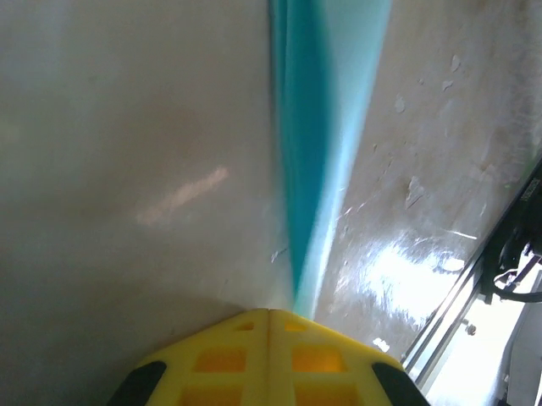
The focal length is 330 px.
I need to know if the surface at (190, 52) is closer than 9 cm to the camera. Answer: yes
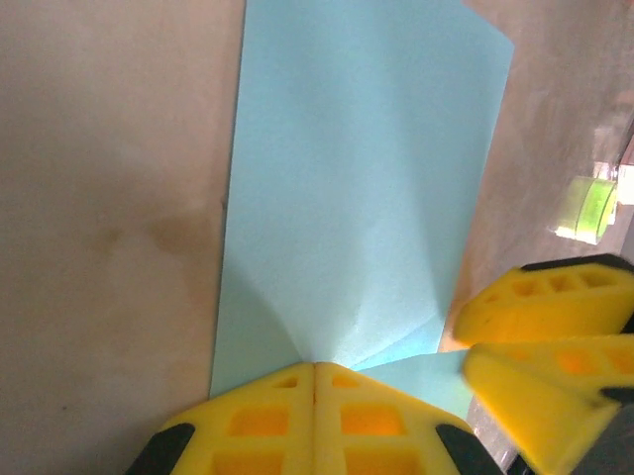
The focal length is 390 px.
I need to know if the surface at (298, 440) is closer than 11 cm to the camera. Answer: yes
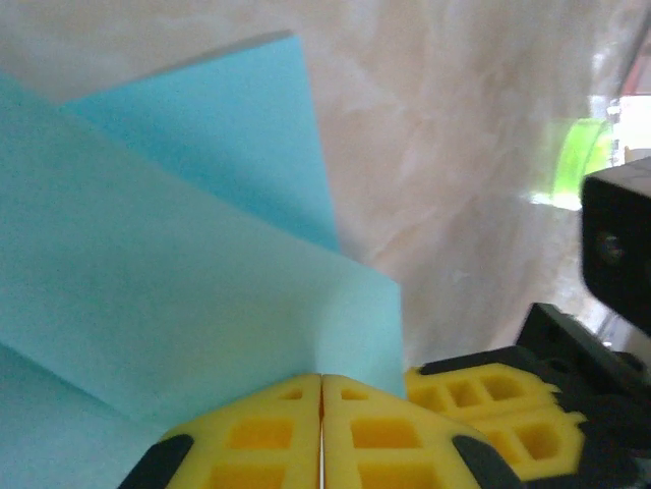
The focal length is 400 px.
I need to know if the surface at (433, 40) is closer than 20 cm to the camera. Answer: yes
